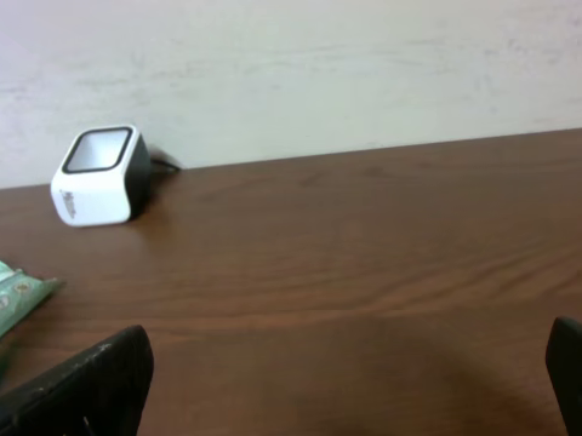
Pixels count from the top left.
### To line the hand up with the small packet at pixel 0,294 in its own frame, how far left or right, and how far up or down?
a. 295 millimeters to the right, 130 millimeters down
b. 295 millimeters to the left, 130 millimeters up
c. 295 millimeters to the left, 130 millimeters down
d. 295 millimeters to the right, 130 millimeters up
c

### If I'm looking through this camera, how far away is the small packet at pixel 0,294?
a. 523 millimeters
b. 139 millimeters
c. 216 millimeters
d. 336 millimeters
d

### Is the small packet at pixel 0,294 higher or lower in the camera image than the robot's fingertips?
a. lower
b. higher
b

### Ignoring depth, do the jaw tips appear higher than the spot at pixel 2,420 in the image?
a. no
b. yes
b

